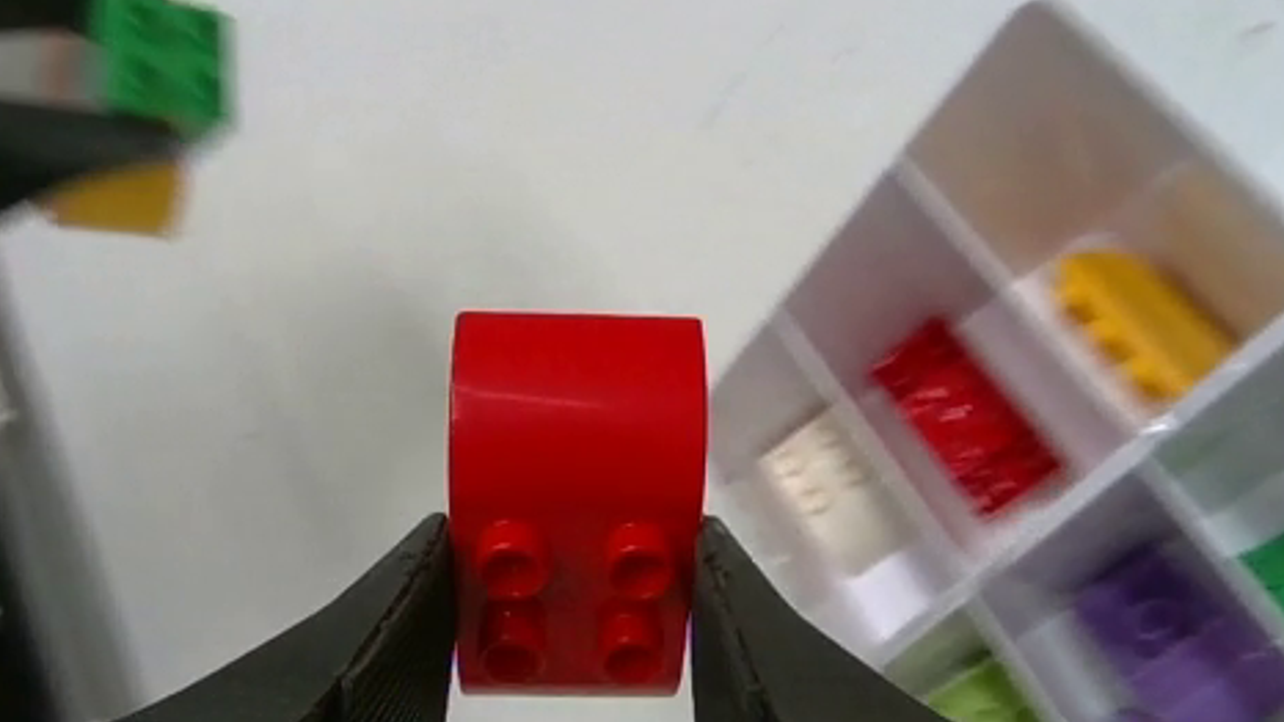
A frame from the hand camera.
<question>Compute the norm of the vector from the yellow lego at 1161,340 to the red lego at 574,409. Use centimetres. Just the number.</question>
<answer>24.6</answer>
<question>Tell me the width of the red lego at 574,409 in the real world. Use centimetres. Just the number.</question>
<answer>3.1</answer>
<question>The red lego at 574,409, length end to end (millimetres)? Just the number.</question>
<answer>51</answer>
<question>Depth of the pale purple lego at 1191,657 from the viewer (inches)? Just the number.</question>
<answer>10.8</answer>
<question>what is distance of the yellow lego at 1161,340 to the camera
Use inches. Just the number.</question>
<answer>12.3</answer>
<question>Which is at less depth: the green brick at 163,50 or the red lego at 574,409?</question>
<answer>red lego</answer>
